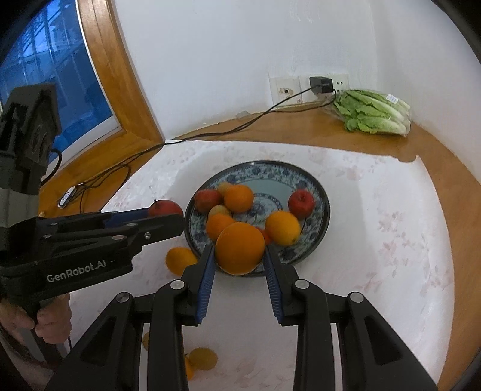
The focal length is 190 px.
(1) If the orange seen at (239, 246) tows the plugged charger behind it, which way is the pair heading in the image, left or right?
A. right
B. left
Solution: B. left
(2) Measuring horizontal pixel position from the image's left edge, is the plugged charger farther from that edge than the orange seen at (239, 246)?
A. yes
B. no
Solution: A. yes
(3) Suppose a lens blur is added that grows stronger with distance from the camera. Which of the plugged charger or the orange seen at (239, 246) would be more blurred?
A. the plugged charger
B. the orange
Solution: A. the plugged charger
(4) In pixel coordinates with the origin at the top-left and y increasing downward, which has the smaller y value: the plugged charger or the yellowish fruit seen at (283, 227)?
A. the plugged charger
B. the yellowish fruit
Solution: A. the plugged charger
